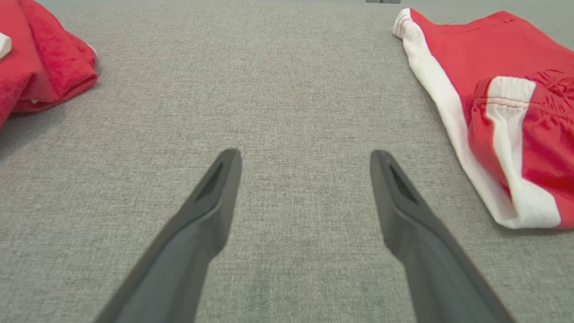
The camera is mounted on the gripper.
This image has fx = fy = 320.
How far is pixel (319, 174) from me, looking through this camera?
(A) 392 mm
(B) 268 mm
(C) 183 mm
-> (C) 183 mm
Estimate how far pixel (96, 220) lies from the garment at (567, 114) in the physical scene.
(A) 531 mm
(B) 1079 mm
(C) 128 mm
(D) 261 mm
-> (D) 261 mm
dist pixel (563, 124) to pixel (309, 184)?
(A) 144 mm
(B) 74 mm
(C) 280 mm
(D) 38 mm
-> (A) 144 mm
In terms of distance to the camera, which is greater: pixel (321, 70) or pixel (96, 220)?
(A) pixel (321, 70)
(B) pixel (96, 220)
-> (A) pixel (321, 70)
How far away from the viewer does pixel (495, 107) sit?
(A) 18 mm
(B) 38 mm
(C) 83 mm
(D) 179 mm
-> (D) 179 mm
